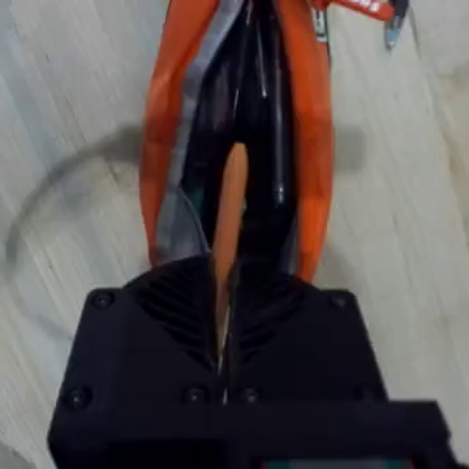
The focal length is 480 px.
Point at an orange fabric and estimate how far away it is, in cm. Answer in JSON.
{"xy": [306, 51], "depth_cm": 20.8}
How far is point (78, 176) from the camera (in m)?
0.305
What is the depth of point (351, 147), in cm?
31.4
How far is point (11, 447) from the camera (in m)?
0.351
